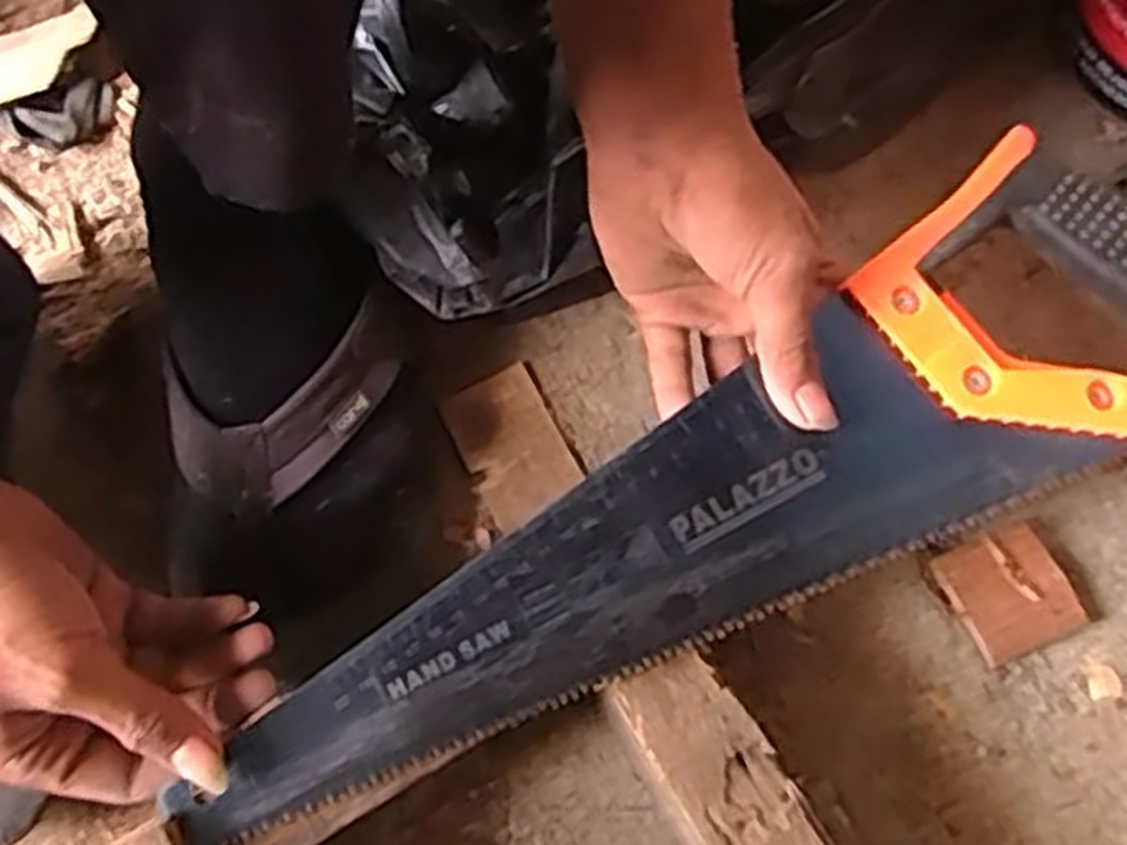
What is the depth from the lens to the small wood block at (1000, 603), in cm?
45.5
